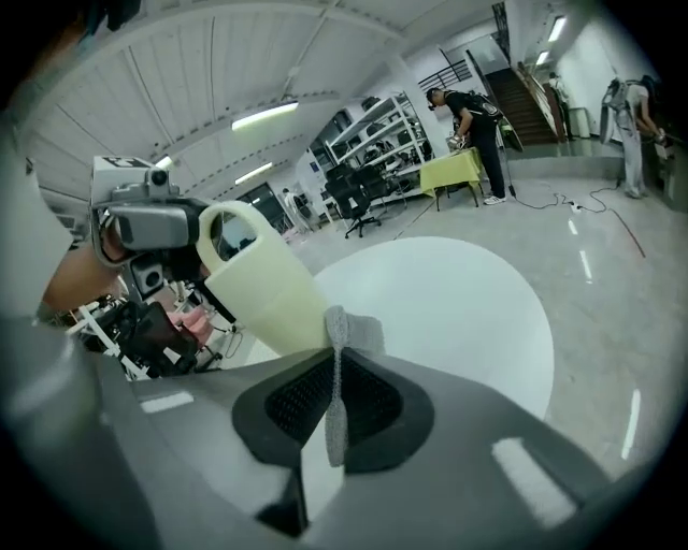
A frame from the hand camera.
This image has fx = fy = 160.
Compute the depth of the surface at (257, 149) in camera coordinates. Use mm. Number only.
3519

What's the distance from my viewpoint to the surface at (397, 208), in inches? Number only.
116.7

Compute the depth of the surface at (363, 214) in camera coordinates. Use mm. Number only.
2529

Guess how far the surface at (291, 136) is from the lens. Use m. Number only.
3.866

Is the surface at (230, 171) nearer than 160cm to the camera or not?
No

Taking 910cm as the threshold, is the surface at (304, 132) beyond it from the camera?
No

